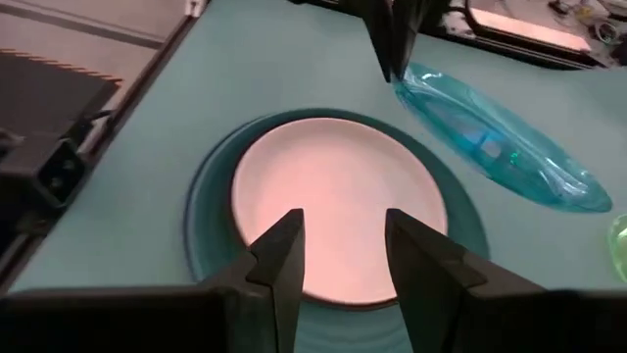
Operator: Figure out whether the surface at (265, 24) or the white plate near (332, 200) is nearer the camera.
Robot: the white plate near (332, 200)
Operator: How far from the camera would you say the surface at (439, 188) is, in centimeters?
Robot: 30.4 cm
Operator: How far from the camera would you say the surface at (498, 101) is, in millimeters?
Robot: 473 mm
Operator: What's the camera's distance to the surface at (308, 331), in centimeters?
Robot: 23.4 cm
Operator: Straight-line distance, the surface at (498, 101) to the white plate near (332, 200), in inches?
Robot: 13.6 in
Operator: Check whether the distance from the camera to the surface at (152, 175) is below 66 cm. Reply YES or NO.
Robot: YES
